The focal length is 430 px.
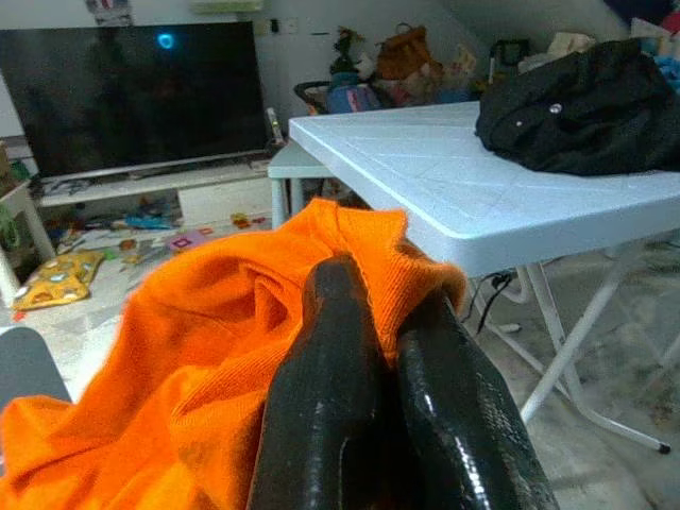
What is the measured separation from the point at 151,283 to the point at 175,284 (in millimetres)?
11

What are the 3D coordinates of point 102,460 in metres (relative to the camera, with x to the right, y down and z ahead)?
(-0.075, 0.064, 0.132)

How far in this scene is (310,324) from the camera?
2.64 inches

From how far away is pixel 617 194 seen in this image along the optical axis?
506 mm

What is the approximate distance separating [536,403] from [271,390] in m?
0.875

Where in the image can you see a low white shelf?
(150, 186)

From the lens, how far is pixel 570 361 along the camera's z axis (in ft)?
2.675

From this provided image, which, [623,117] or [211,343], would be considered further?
[623,117]

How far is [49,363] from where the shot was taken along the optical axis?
0.483 meters

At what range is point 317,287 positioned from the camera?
0.075m

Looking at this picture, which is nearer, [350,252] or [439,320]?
[439,320]

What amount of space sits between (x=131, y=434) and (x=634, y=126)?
668mm

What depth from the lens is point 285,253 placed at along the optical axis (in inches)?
4.45

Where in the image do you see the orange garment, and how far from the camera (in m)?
(214, 352), 0.130 m

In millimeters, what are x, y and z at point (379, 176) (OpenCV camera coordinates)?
(50, -109, 595)

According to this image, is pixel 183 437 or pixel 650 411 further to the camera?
pixel 650 411

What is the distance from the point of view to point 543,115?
60.0cm

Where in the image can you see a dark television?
(139, 96)

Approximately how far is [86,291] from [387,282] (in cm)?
172.7

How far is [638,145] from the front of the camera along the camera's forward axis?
553mm
